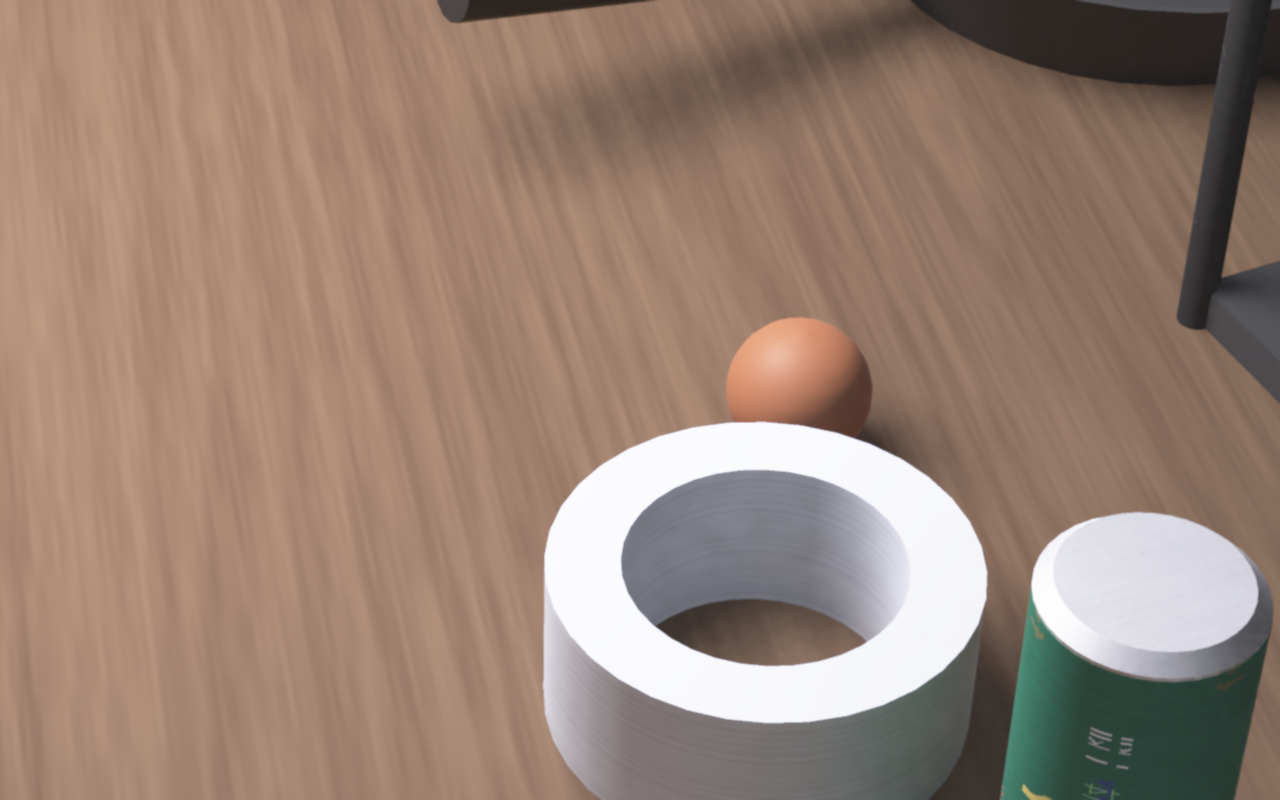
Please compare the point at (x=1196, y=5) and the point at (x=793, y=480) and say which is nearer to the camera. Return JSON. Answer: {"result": "point at (x=793, y=480)"}
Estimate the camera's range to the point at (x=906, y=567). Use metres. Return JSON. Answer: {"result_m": 0.816}
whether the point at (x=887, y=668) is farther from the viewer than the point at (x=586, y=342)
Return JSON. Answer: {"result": false}
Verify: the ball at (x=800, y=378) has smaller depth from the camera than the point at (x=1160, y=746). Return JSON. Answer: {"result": false}
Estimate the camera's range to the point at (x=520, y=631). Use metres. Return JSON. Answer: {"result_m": 0.855}
